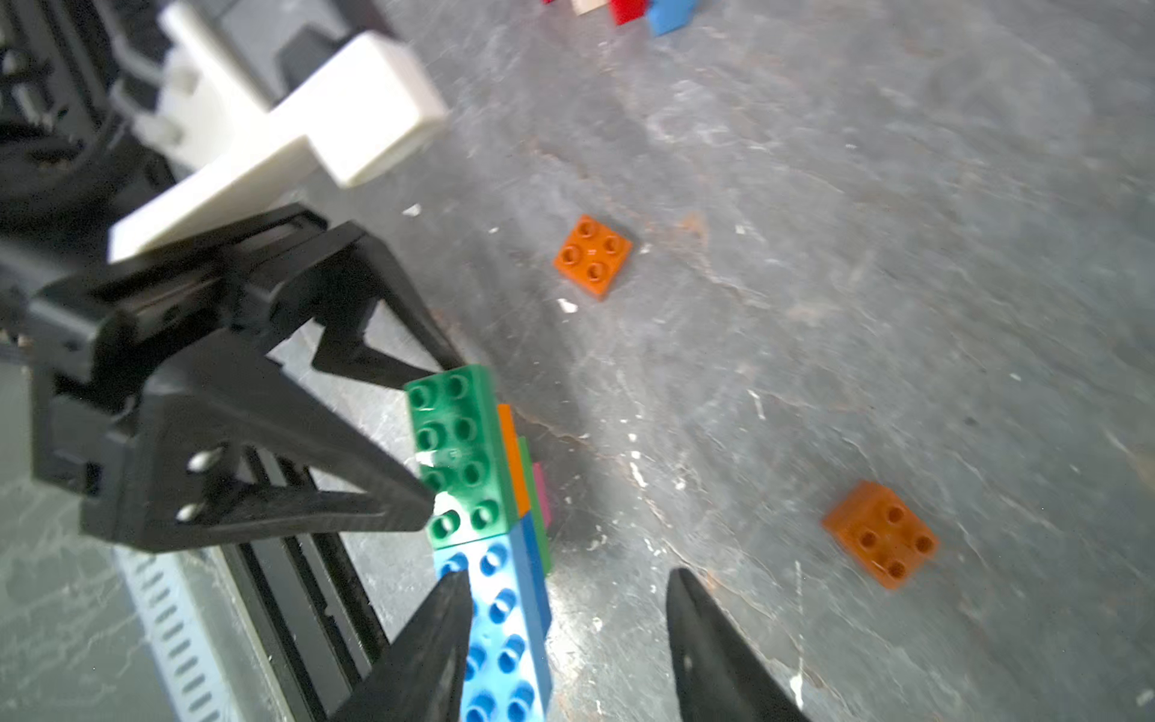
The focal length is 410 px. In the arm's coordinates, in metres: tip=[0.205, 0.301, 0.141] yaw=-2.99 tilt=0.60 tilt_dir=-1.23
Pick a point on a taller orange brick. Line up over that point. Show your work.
Taller orange brick: at (881, 534)
Where the gripper would land: (598, 487)
Offset right in the image: about 0.131 m
Offset up in the image: about -0.012 m
Image right, in the arm's axes = (cos(yaw), sin(yaw)) = (cos(-2.99), sin(-2.99)) = (-0.989, -0.151)
Image up, in the arm's axes = (-sin(yaw), cos(yaw)) = (0.151, -0.989)
Move = offset right * image right + offset up * image up = 0.131 * (-0.989, -0.151) + (-0.012) * (0.151, -0.989) = (-0.131, -0.008) m
New position = tip + move = (0.205, 0.301) + (-0.131, -0.008) = (0.074, 0.293) m
Length of the move = sqrt((-0.131)^2 + (-0.008)^2) = 0.131 m
Already lined up (within 0.02 m)? 0.131 >= 0.02, so no
